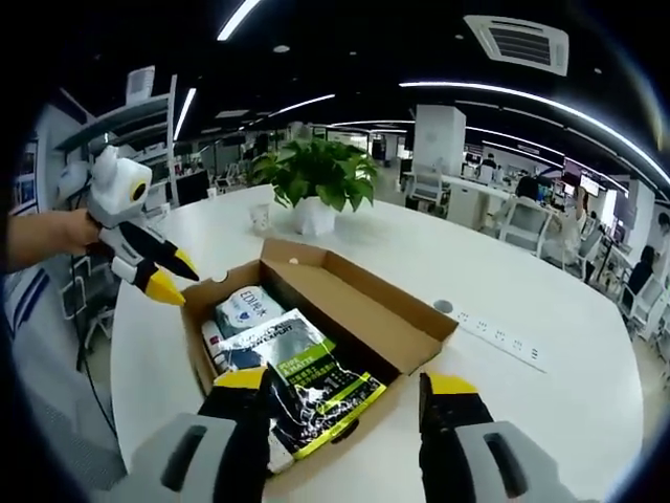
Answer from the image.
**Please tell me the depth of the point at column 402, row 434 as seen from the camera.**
Roughly 19.4 cm from the viewpoint.

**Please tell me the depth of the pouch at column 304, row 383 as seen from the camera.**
Roughly 19.3 cm from the viewpoint.

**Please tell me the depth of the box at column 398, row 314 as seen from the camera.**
Roughly 34.8 cm from the viewpoint.

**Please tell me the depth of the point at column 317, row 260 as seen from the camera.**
Roughly 45.3 cm from the viewpoint.

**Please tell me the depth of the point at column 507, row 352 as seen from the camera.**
Roughly 28.3 cm from the viewpoint.

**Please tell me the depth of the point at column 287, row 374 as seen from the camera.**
Roughly 19.9 cm from the viewpoint.

